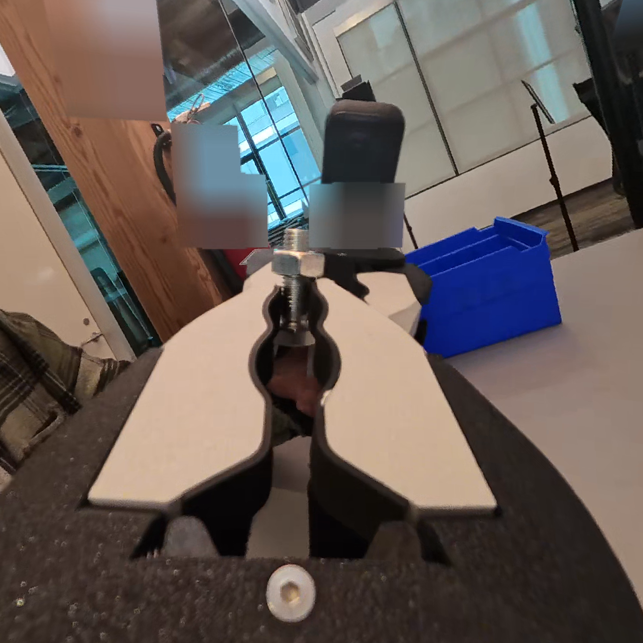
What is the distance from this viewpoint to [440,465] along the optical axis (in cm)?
7.2

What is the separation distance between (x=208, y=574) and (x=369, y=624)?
2.0 cm

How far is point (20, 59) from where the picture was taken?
2.323 feet

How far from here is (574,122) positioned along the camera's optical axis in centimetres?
447.7

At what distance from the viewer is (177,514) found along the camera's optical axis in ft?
0.20

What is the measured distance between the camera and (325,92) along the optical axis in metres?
4.45

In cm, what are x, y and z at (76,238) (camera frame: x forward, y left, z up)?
(404.5, 257.1, 87.3)

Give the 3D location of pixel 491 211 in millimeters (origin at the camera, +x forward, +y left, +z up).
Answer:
(4811, -1962, 1285)

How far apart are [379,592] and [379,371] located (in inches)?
1.82

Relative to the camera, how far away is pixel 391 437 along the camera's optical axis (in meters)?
0.08

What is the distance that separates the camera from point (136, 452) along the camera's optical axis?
2.71 inches

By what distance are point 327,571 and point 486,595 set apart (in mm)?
20

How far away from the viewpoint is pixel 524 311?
1.486ft

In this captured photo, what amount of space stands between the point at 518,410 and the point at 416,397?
1.000ft

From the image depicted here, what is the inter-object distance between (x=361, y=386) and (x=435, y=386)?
0.02m

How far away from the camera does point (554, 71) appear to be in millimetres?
4382

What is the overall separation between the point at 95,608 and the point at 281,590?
0.87 inches

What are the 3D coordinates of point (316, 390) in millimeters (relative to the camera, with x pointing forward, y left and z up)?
(227, 3, -38)
